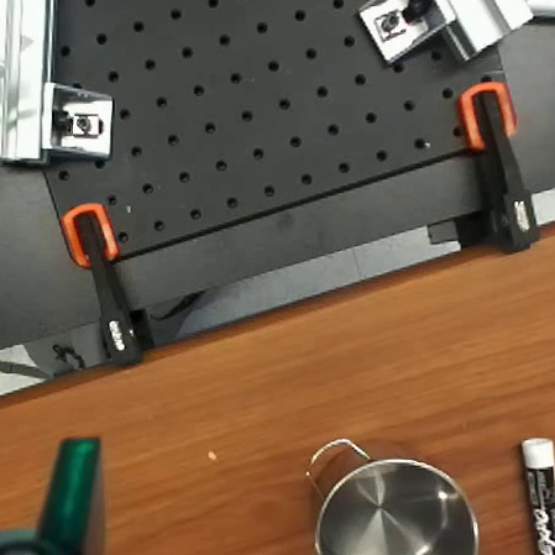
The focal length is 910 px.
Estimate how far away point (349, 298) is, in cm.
61.0
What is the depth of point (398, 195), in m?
0.633
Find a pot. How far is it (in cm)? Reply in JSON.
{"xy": [397, 539], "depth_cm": 61.7}
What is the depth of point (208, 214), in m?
0.638
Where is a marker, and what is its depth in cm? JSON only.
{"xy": [549, 528], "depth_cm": 60.6}
